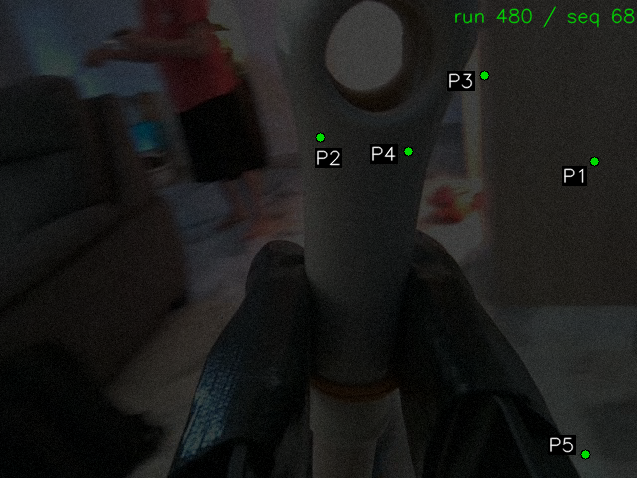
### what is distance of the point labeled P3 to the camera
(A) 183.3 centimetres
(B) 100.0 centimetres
B

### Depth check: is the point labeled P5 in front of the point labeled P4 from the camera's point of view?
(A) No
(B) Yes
A

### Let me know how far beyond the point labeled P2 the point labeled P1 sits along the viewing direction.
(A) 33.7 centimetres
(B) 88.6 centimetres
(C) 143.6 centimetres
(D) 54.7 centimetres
B

